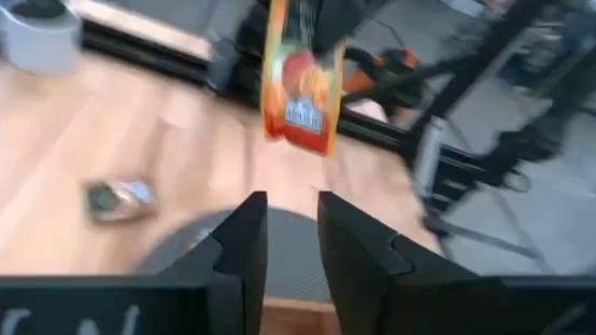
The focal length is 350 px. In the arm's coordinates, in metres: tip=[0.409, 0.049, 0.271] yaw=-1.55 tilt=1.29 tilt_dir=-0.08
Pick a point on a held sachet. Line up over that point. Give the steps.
Held sachet: at (303, 80)
Where the gripper would land: below the picture
Gap right in the picture ≈ 0.012 m
Gap up in the picture ≈ 0.098 m
Picture right, in the arm's axes = (cos(yaw), sin(yaw)) = (cos(-1.55), sin(-1.55)) = (0.021, -1.000)
Picture up, in the arm's axes = (-sin(yaw), cos(yaw)) = (1.000, 0.021)
Move = gap right · picture right + gap up · picture up = 0.012 · (0.021, -1.000) + 0.098 · (1.000, 0.021) = (0.098, -0.010) m
New position = tip + move = (0.409, 0.049) + (0.098, -0.010) = (0.507, 0.039) m
Length of the move = √(0.098² + (-0.010)²) = 0.099 m
Lined up already (within 0.02 m)? 0.099 ≥ 0.02, so no
